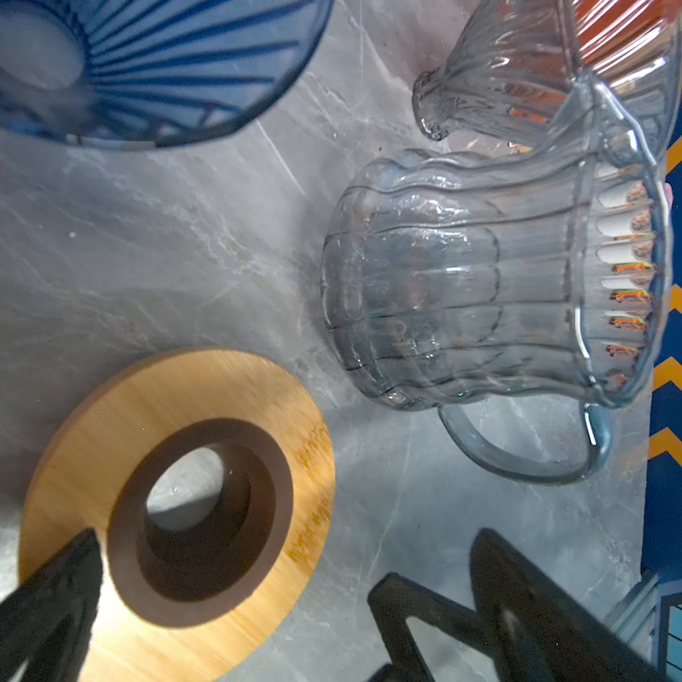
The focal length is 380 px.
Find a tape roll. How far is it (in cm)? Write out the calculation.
Position in the image: (201, 588)
Edge pixels: (24, 515), (331, 515)
Size in the image = 331 - 24 = 307 px
Physical size ≈ 9.9 cm
Depth = focal length × physical size / size in the image = 380 × 9.9 / 307 = 12.3 cm
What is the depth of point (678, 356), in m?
0.464
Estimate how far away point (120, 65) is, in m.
0.102
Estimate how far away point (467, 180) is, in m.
0.123
